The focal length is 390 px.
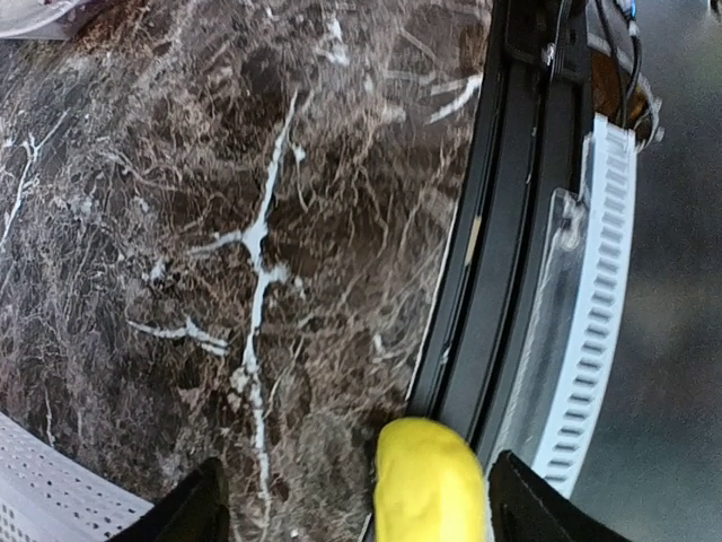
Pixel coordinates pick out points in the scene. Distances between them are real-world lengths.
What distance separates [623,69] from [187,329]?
14.80 inches

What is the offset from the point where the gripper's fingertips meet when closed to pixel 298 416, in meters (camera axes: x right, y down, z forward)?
(-0.033, 0.028, 0.117)

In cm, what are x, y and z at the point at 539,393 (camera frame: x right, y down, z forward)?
(11.4, 7.3, 20.7)

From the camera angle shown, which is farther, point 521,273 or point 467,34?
point 467,34

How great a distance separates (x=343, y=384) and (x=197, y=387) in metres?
0.087

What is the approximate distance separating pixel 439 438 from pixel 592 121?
23.7cm

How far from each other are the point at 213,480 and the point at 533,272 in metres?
0.203

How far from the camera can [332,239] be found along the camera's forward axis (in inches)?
8.72

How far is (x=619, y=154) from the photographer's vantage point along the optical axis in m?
0.224

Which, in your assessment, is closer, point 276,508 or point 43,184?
point 276,508

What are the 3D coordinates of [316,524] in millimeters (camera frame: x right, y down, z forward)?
(-21, 153, 201)

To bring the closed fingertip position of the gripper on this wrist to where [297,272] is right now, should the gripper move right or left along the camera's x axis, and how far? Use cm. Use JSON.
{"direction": "left", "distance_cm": 3.3}

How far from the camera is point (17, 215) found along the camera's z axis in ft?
0.748

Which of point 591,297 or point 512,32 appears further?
point 512,32

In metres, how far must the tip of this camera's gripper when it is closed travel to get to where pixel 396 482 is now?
0.088

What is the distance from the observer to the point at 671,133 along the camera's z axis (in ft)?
0.741

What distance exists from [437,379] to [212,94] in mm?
235

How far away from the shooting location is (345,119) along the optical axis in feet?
0.757

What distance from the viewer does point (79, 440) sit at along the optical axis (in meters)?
0.208

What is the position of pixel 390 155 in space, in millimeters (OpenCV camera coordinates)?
(24, -71, 227)

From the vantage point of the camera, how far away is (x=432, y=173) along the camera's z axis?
0.740 ft

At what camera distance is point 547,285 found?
0.214m

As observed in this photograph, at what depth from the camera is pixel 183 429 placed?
20.9 cm

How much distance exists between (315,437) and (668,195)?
302 millimetres

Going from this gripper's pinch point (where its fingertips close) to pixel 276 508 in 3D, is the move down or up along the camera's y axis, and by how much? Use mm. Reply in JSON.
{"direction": "down", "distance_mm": 89}
